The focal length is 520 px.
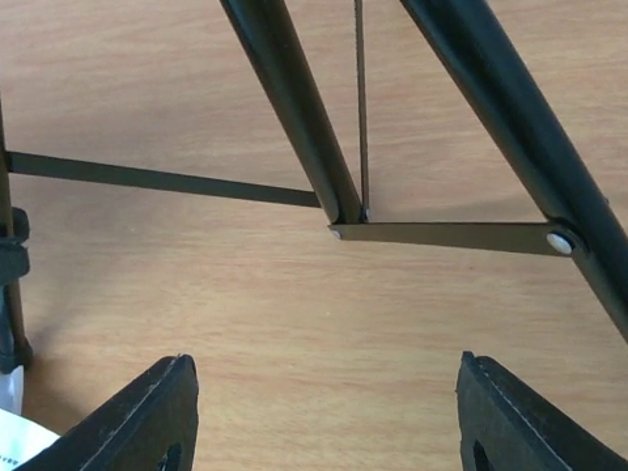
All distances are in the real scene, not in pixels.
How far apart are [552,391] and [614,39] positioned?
0.216 meters

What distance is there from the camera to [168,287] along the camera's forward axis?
300mm

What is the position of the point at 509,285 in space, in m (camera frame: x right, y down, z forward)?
(0.093, 0.024, 0.245)

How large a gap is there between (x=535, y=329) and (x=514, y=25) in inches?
8.06

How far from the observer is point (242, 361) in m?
0.265

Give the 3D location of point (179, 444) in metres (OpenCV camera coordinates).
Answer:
(-0.023, 0.036, 0.091)

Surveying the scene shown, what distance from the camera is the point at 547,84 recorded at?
0.296 metres

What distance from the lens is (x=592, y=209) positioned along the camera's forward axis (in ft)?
0.375

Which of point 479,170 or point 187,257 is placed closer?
point 479,170

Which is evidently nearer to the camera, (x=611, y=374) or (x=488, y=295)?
(x=611, y=374)

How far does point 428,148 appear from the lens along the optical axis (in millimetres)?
297

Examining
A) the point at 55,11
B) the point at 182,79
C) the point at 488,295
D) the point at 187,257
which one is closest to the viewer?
the point at 488,295

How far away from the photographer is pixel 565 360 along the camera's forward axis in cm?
22.3

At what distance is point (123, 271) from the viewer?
12.44 inches

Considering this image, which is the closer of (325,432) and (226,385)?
(325,432)

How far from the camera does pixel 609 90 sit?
11.09 inches

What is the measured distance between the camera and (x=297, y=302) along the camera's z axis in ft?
0.894

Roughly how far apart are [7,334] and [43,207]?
0.395 feet

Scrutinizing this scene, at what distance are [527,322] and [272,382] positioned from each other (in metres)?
0.124

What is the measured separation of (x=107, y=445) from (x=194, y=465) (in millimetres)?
202

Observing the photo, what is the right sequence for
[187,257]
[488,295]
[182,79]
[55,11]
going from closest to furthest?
[488,295] < [187,257] < [182,79] < [55,11]

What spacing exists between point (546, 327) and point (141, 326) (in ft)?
0.688

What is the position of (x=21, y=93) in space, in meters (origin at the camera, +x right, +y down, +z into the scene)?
(-0.257, -0.125, 0.447)
